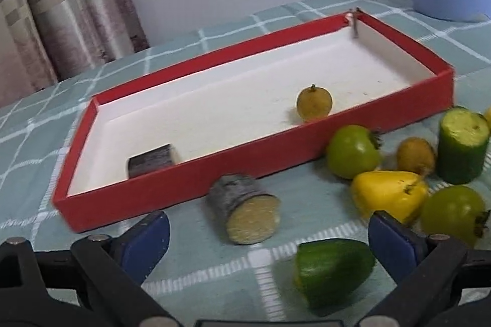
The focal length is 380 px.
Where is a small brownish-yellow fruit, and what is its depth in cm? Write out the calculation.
Position in the image: (313, 104)
Edges: (296, 111), (330, 95)
Size in pixels = √((330 - 296)² + (111 - 95)²) = 38 px
True size ≈ 3.0 cm
Depth = focal length · true size / size in pixels = 380 · 3.0 / 38 = 30.0 cm
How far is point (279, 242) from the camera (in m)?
0.213
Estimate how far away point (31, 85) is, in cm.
75.9
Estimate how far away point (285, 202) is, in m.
0.240
